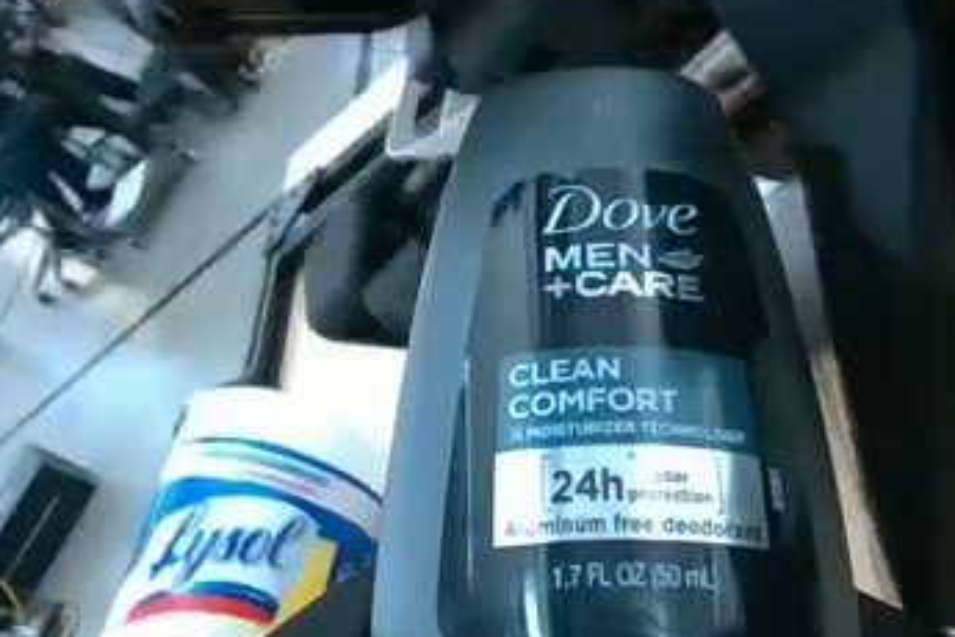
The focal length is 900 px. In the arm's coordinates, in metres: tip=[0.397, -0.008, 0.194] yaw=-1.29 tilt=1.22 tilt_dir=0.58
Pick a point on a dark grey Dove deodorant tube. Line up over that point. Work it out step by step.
Dark grey Dove deodorant tube: at (607, 411)
Spot straight below the gripper: (594, 602)
Gap right in the image ≈ 0.022 m
Gap up in the image ≈ -0.004 m
Image right, in the arm's axes = (cos(yaw), sin(yaw)) = (cos(-1.29), sin(-1.29)) = (0.277, -0.961)
Image up, in the arm's axes = (-sin(yaw), cos(yaw)) = (0.961, 0.277)
Move = gap right × image right + gap up × image up = 0.022 × (0.277, -0.961) + (-0.004) × (0.961, 0.277) = (0.002, -0.022) m
Goal = tip + move = (0.397, -0.008) + (0.002, -0.022) = (0.399, -0.030) m
Distance to move = √(0.002² + (-0.022)²) = 0.022 m
Lined up to begin with (within 0.02 m)? 0.022 ≥ 0.02, so no
